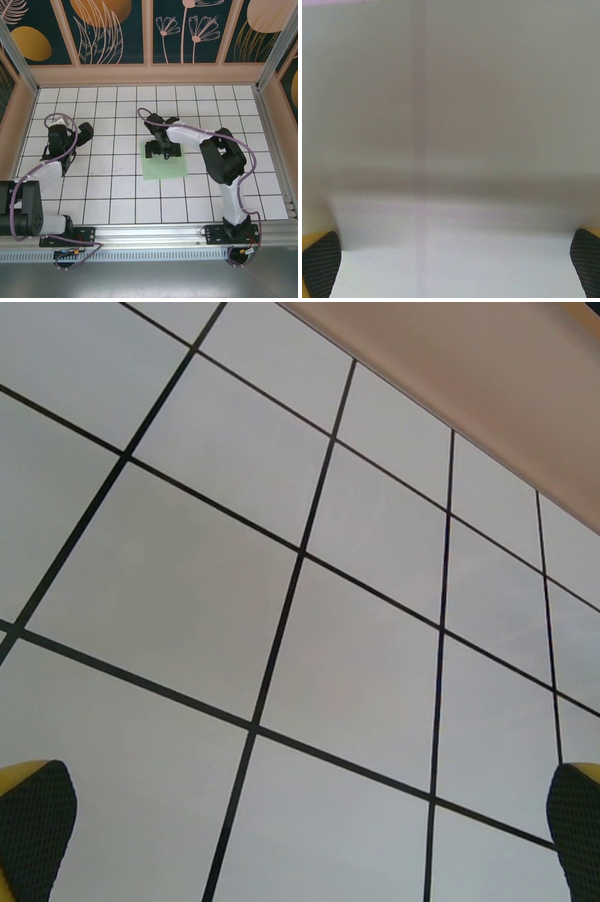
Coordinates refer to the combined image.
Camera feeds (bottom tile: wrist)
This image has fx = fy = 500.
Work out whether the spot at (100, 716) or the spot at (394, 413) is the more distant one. spot at (394, 413)
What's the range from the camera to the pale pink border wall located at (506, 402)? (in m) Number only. 0.415
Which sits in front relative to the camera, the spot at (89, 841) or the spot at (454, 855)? spot at (89, 841)
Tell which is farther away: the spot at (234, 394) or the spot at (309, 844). spot at (234, 394)
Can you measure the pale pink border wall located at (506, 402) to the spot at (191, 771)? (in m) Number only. 0.391
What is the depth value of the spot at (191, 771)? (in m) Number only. 0.190
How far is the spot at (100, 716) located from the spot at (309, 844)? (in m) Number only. 0.098
